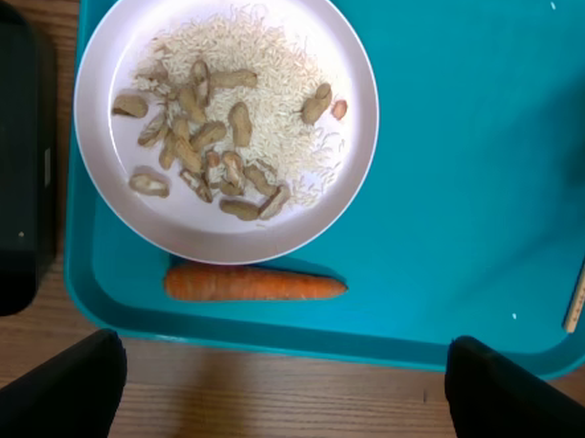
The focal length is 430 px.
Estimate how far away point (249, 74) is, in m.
0.26
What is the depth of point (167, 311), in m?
0.32
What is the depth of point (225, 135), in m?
0.27
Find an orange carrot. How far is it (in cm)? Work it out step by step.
Pixel: (201, 283)
Edge pixels: (164, 282), (340, 282)
Size in pixels = 340 - 164 = 176 px
Real size: about 12.4 cm
Distance from the camera = focal length * real size / size in pixels = 430 * 12.4 / 176 = 30.3 cm
